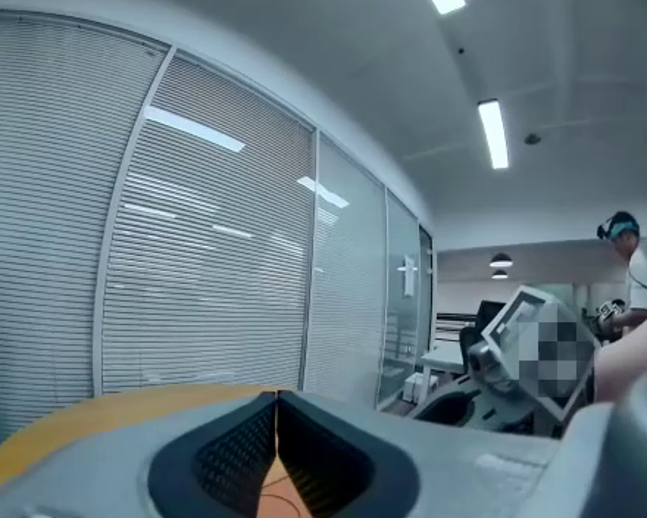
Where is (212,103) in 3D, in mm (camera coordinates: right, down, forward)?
(-554, -858, 986)

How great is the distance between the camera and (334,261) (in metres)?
1.611

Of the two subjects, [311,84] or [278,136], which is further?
[311,84]

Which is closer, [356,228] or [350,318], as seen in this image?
[350,318]

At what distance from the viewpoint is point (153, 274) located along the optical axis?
0.720 meters

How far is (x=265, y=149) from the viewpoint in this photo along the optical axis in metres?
1.233

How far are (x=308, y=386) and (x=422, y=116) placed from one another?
3298 millimetres

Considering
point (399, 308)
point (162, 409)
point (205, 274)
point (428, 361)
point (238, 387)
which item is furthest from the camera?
point (399, 308)

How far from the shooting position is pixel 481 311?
1.204 m

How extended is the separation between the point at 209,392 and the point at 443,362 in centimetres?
148.2

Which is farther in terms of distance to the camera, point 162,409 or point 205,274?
point 205,274

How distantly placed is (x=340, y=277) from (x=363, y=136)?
155.1 cm

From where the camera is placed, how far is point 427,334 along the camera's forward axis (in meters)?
3.421

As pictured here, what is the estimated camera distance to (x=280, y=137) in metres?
1.334

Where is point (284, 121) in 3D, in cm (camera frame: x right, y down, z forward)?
(-23.1, -93.5, 138.1)

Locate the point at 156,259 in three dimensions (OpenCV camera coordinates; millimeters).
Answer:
(-663, -11, 736)

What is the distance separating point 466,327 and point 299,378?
1.084 metres

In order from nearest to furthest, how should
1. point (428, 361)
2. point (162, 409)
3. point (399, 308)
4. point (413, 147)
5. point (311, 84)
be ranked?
point (162, 409) < point (428, 361) < point (311, 84) < point (399, 308) < point (413, 147)

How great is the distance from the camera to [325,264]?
1.536 m

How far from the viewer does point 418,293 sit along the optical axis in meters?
3.024

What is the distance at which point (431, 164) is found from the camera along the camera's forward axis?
3338mm

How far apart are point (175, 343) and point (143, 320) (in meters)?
0.171

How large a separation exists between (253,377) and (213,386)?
0.336 metres
